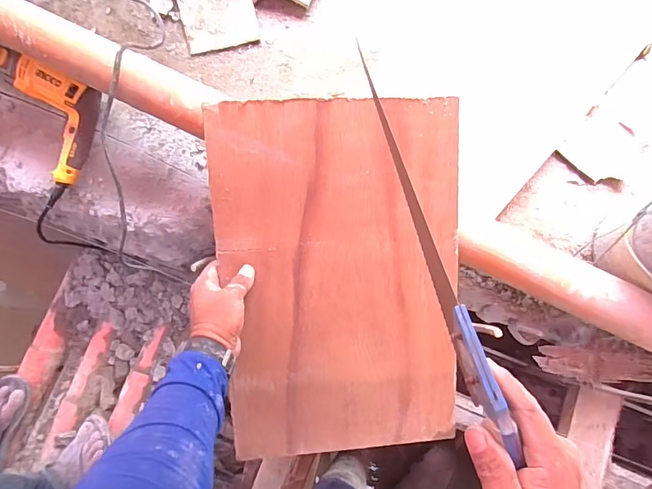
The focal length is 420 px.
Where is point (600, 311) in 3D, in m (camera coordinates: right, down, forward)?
(0.411, 0.101, 0.605)

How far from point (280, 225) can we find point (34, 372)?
957 mm

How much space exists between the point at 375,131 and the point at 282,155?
124mm

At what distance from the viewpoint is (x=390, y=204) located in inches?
22.33

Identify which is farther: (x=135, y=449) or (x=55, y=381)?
(x=55, y=381)

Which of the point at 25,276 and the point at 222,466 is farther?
the point at 25,276

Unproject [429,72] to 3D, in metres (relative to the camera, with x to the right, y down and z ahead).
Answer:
(0.199, -0.330, 0.799)

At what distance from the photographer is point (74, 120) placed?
2.671ft

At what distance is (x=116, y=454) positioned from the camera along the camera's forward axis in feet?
1.25

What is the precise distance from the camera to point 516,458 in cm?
30.6

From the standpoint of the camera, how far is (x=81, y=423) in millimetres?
1083

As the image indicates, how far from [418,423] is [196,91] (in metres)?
0.62

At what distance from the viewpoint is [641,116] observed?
730 mm

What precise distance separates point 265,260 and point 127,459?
0.27m

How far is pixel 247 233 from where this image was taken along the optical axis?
56.9 centimetres

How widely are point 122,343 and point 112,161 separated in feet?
1.65

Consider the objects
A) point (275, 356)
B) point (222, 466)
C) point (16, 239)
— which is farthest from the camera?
point (16, 239)

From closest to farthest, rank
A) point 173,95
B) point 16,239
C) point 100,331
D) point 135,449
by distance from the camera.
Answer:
point 135,449 → point 173,95 → point 100,331 → point 16,239

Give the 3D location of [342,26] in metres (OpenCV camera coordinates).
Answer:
(0.034, -0.438, 0.851)

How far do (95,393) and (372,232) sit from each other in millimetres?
922

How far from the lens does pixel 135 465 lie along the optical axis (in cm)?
36.9

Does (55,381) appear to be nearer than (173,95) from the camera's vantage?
No

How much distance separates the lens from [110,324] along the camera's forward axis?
113.7 cm
